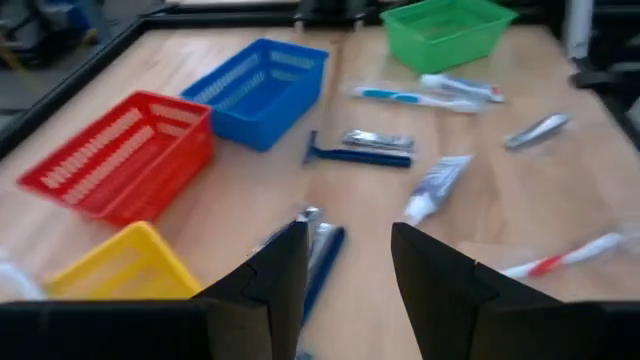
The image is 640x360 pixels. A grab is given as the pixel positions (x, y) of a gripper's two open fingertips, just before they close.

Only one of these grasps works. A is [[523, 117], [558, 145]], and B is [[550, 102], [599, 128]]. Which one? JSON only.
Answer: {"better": "A", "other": "misses"}

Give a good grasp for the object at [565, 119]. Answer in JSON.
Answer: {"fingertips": [[527, 121], [554, 141]]}

